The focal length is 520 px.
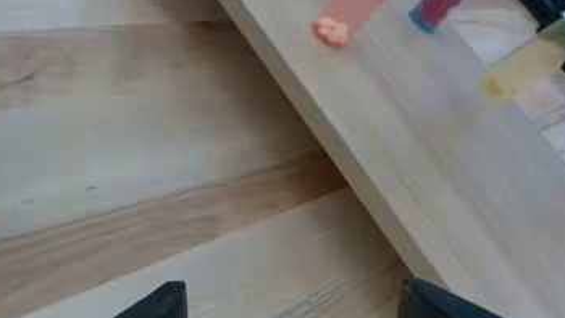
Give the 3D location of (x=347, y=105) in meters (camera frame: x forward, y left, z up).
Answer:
(0.274, -0.033, 0.026)

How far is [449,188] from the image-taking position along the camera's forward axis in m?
0.281

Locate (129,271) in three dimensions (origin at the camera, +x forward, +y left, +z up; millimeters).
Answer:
(207, 63, -46)

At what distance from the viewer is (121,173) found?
234mm

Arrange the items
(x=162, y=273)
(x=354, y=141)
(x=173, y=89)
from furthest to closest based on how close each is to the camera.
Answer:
(x=173, y=89), (x=354, y=141), (x=162, y=273)

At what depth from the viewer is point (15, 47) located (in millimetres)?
242

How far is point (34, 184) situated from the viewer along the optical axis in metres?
0.207

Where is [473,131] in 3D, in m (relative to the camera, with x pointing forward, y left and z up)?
(0.330, -0.116, 0.016)

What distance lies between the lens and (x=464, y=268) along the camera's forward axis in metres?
0.247

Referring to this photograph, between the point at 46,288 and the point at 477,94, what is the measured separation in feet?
0.962

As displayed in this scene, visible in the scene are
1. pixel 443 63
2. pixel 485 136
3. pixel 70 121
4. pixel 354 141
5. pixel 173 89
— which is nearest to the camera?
pixel 70 121

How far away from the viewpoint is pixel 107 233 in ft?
0.696

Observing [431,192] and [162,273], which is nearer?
[162,273]

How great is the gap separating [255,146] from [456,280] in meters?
0.123

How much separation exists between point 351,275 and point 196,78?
0.137 metres

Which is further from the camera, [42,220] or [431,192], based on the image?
[431,192]

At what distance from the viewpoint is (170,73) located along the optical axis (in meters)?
0.288

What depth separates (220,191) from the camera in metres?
0.258

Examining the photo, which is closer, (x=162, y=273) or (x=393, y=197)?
(x=162, y=273)

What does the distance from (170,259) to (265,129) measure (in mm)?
108

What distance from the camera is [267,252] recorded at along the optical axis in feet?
0.824

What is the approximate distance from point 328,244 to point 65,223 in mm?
134

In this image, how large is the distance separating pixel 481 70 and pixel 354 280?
0.199m
